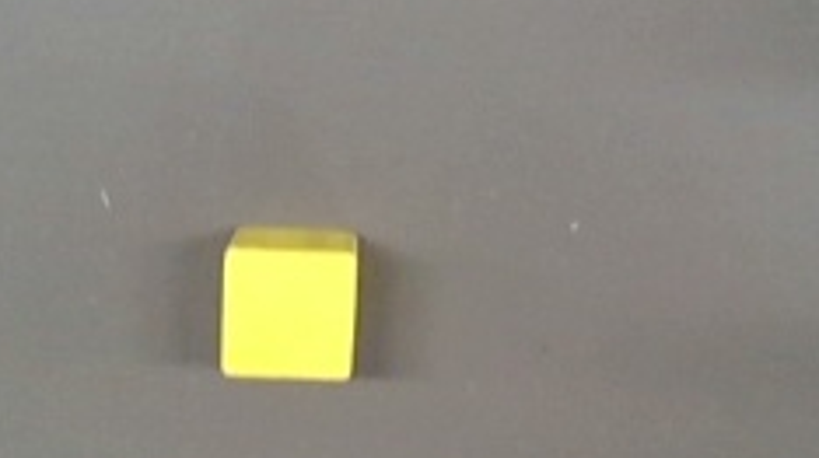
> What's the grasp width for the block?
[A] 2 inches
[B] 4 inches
A
